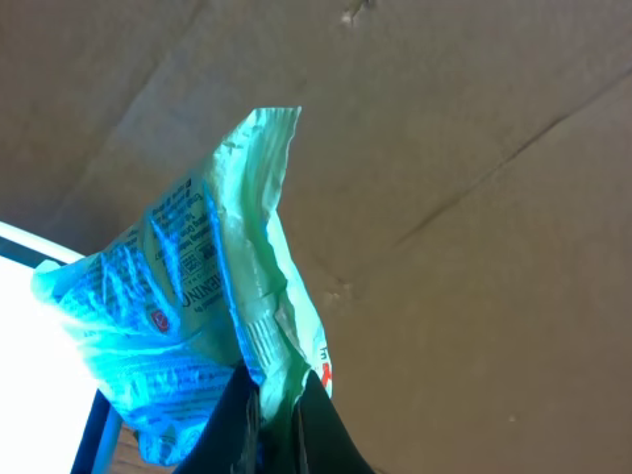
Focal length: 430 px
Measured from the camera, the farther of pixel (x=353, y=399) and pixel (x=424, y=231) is pixel (x=353, y=399).
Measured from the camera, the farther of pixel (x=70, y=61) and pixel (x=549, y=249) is pixel (x=549, y=249).
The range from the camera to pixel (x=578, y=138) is 19.9 centimeters.
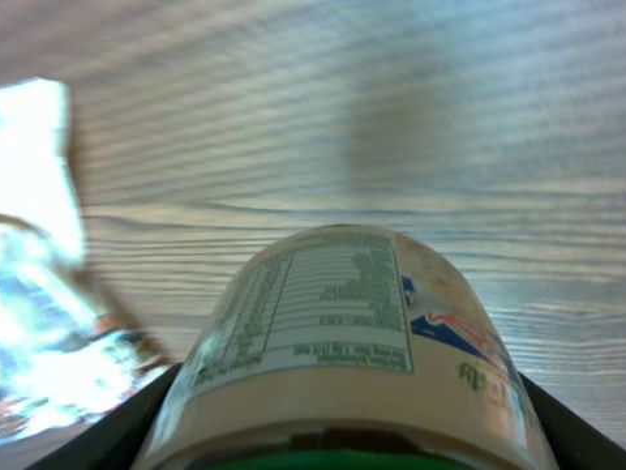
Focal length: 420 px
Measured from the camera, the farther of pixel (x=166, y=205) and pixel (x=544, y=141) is pixel (x=166, y=205).
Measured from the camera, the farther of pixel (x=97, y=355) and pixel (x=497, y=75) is pixel (x=97, y=355).
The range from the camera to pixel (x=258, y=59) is 20.9 centimeters.
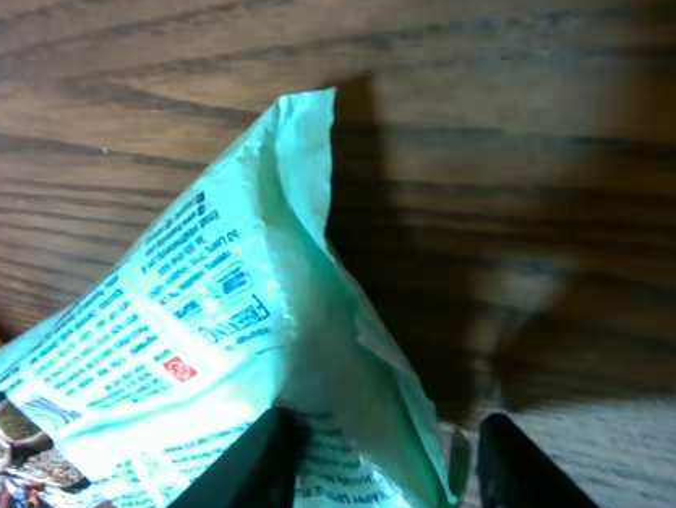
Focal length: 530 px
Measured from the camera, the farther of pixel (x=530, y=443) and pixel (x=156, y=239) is pixel (x=156, y=239).
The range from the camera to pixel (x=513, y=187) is 8.1 centimeters.
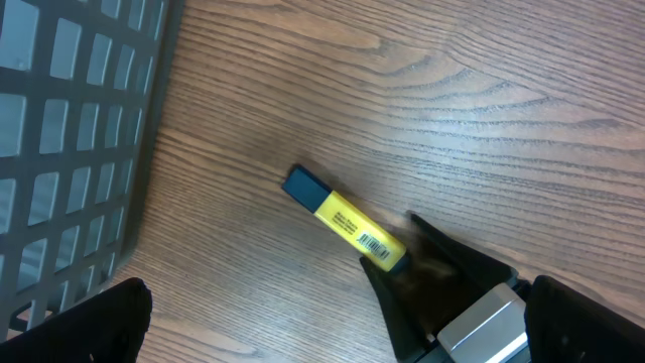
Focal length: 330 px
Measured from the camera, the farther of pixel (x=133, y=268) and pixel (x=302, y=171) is pixel (x=133, y=268).
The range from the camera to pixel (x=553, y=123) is 24.4 centimeters.
